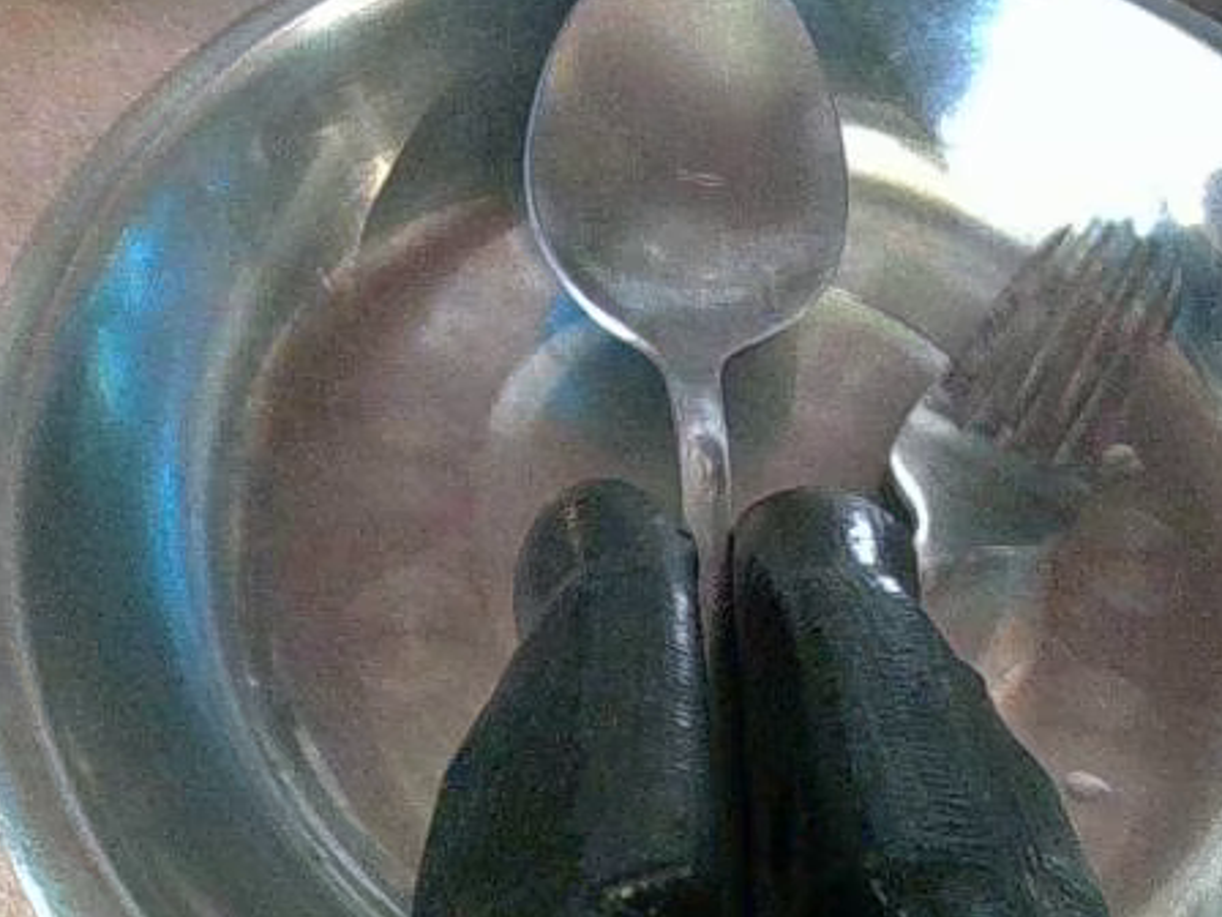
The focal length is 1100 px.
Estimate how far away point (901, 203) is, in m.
0.163
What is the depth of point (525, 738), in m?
0.066
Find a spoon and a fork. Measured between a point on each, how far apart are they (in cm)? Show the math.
Spoon: pixel (683, 159), depth ≈ 13.6 cm
Fork: pixel (1059, 334), depth ≈ 15.2 cm
Offset in the image plane ≈ 5.7 cm
Depth offset = 15.2 − 13.6 = 1.6 cm
Straight-line distance = √(offset in the image plane² + depth offset²) = √(5.7² + 1.6²) = 5.9 cm
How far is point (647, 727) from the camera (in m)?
0.065
